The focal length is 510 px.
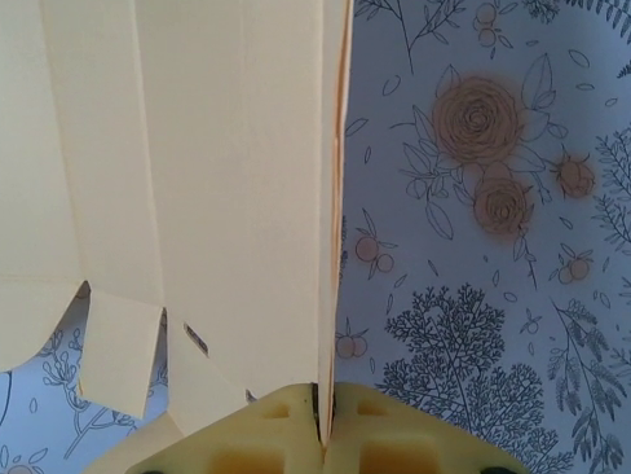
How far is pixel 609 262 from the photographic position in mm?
250

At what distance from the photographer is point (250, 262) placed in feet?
0.409

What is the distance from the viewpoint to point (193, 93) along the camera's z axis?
13.6 centimetres

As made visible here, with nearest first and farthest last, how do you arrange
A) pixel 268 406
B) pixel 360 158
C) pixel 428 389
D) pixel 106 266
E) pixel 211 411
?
pixel 268 406
pixel 211 411
pixel 106 266
pixel 360 158
pixel 428 389

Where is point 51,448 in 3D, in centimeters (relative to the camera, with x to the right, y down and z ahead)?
(-12.2, 9.7, 23.4)

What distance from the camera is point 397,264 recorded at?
23.8cm

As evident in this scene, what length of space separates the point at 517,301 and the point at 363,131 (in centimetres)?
11.2

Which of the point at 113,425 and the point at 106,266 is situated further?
the point at 113,425

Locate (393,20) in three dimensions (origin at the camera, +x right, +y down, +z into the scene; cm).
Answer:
(3.5, -9.6, 22.1)

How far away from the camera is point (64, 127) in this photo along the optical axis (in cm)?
17.8

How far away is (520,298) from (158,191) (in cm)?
17.8

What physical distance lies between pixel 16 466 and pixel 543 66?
306mm

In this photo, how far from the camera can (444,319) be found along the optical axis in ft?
0.803

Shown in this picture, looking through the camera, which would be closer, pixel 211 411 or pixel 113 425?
pixel 211 411

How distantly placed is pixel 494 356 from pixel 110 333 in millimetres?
178

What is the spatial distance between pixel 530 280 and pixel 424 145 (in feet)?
0.279

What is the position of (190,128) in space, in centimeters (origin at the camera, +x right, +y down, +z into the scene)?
(-3.5, -3.0, 14.1)

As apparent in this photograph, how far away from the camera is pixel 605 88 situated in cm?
23.6

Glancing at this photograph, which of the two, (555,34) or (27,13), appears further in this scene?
(555,34)

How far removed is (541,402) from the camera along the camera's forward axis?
0.845 ft

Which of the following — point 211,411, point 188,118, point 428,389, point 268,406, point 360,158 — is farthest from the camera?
point 428,389

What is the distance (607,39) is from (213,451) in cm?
25.3

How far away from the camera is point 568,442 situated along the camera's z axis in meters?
0.263
